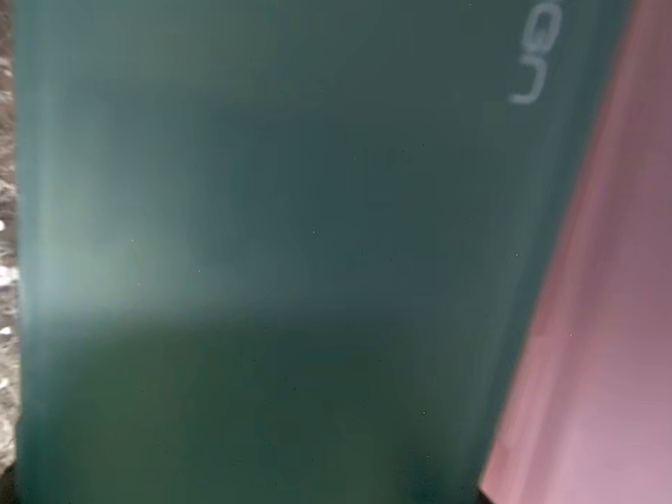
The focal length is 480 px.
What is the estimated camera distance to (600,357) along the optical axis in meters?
0.136

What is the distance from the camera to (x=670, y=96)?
0.423ft

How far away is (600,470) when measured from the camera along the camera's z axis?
140 millimetres

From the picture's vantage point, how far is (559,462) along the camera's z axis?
0.140m

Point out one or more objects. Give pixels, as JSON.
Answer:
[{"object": "green case", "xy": [250, 130]}]

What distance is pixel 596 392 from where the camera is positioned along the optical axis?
137 mm

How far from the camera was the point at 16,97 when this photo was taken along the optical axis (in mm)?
128

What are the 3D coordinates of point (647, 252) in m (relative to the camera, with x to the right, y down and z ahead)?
(0.070, -0.001, 0.133)

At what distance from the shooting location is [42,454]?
69mm

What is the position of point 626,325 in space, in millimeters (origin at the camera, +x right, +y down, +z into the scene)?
(66, 15, 135)

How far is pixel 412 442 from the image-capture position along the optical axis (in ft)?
0.271
